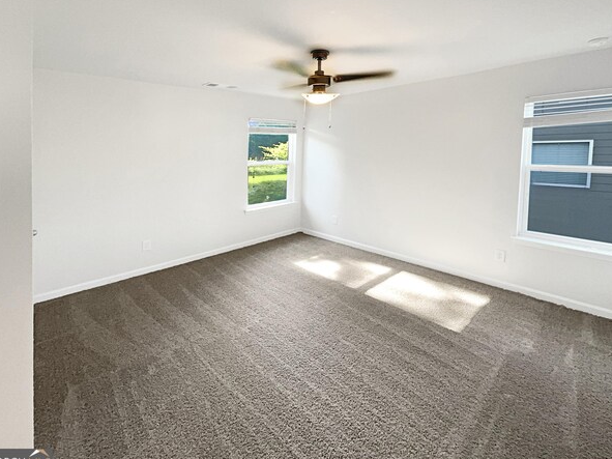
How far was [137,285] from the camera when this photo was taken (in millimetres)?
4054

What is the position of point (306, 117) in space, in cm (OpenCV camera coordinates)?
(0, -182, 600)

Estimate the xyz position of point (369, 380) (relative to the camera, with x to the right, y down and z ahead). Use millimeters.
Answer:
(415, 991, 2447)

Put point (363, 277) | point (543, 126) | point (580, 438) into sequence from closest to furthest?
point (580, 438) < point (543, 126) < point (363, 277)

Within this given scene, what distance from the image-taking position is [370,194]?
5.25 meters

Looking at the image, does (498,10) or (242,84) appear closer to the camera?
(498,10)

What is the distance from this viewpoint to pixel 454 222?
14.4 ft

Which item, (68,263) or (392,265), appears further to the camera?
(392,265)

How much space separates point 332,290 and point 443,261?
1532 millimetres

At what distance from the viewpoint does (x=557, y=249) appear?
3.56m

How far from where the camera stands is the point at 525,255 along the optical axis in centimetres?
381

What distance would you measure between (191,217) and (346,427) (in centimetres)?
352

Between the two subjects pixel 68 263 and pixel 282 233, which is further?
pixel 282 233

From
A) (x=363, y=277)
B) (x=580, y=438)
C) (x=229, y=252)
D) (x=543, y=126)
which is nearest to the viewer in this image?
(x=580, y=438)

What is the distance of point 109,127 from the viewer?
12.8ft

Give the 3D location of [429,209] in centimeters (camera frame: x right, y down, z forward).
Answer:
(154, -25, 461)

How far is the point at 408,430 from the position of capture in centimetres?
201

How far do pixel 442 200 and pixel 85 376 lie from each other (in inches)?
154

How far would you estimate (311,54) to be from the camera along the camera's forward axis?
119 inches

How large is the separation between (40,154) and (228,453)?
320cm

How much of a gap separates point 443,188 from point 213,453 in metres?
3.68

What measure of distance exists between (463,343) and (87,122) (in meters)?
4.04

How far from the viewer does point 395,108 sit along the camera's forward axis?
4758mm
